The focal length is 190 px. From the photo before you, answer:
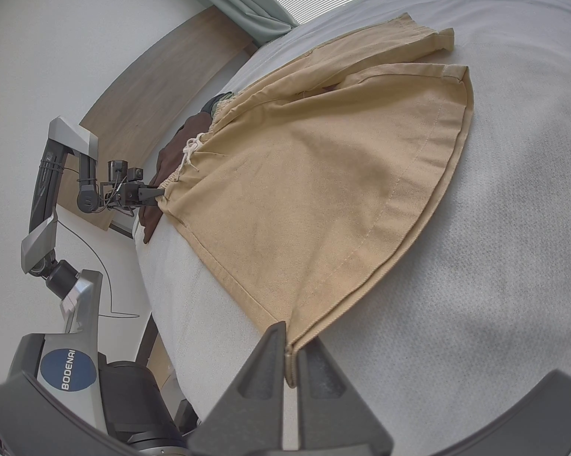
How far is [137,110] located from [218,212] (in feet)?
3.214

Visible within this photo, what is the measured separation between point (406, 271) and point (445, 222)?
1.28 inches

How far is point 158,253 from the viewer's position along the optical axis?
1.131 ft

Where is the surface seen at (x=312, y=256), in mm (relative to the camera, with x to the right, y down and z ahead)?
(17, 18, 121)

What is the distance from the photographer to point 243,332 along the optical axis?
131 mm

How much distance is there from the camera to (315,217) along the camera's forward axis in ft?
0.433

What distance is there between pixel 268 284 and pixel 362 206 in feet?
0.268

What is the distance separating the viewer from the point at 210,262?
186 millimetres

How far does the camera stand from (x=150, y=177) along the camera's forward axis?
0.817 metres

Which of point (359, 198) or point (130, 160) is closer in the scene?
point (359, 198)

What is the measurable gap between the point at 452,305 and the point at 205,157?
0.361m

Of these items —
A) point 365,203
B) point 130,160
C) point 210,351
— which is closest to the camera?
point 365,203

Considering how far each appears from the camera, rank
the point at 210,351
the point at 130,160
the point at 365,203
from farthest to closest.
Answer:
the point at 130,160, the point at 210,351, the point at 365,203

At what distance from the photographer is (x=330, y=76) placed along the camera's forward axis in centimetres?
16.5

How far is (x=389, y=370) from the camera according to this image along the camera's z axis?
0.069m

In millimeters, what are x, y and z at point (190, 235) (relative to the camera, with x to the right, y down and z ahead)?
(-122, 9, 232)

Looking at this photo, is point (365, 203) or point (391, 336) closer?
point (391, 336)

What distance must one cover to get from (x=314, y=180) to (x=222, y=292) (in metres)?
0.125

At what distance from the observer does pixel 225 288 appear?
161mm

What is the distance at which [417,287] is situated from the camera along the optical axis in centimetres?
7.7

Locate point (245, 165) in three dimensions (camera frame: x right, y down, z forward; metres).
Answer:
(-0.048, -0.076, 0.224)

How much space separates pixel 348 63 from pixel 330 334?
0.232 m

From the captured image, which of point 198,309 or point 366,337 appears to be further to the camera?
point 198,309
